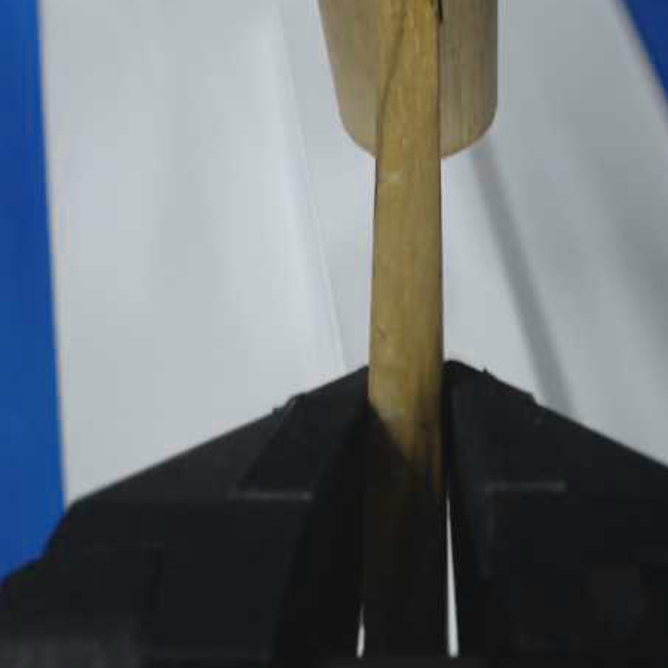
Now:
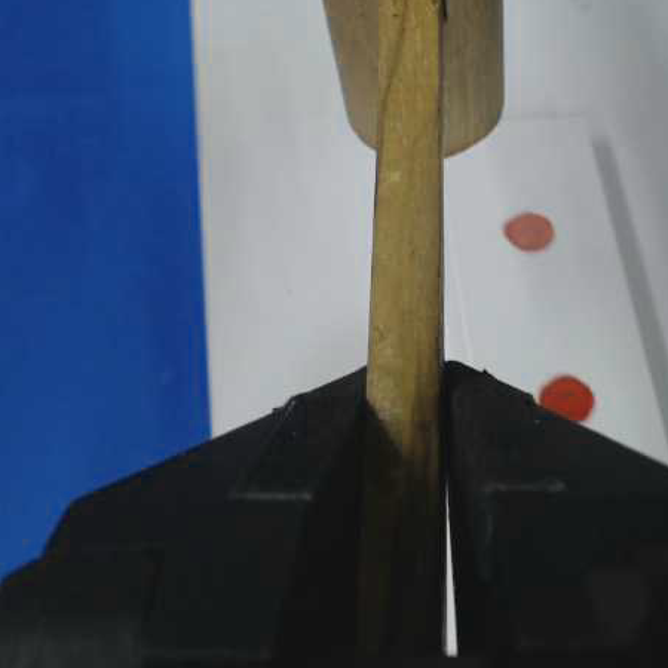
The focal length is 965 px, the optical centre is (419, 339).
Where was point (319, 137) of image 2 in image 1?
[162, 10]
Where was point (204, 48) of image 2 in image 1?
out of view
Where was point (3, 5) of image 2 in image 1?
out of view
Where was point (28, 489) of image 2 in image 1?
out of view
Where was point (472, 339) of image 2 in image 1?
[312, 176]
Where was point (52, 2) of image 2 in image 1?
out of view
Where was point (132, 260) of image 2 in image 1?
out of view
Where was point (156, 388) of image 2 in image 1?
[3, 247]
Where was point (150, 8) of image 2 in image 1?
out of view
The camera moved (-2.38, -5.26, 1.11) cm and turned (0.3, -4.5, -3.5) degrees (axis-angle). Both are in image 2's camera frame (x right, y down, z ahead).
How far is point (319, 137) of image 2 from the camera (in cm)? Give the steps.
Match in image 1: (162, 10)
Lens distortion: small
Without the rotation = (162, 10) rotated by (-0.3, 4.5, 3.5) degrees = (262, 9)
Disparity in y = 9 - 137 = -128 px
Pixels from centre = 9 - 339 = -330 px
Depth = (focal length * move down - pixels from centre * move ahead) / disparity = (965 * (-5.26) - (-330) * 1.11) / (-128) = (-5075.9 - (-366.3)) / (-128) = -4709.6 / (-128) = 36.8 cm
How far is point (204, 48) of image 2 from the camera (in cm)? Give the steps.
Match in image 1: out of view, so can't triangulate
Depth ≈ 38.6 cm
